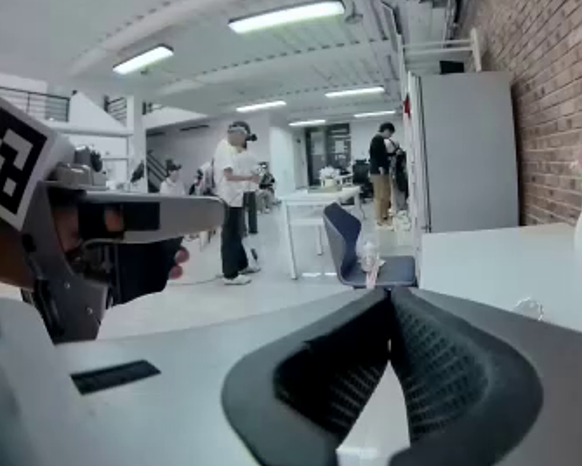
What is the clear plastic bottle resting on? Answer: The bottle is on the seat of the chair.
between the point at column 483, row 133 and the point at column 181, row 70 which is further from camera Answer: the point at column 181, row 70
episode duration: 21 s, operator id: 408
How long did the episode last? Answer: 21 s
How much more remote from the camera is the point at column 207, row 7 than the point at column 344, row 270? Roughly is fine. Answer: 0.8 meters
Need depth of the spot at column 530, row 308 from the camera. Roughly is fine. Answer: 0.3 meters
Can you estimate how far the point at column 568, row 254 is from the spot at column 530, row 308? Roughly is fine. Answer: 0.4 meters
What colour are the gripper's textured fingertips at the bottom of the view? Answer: Black
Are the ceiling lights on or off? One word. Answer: On
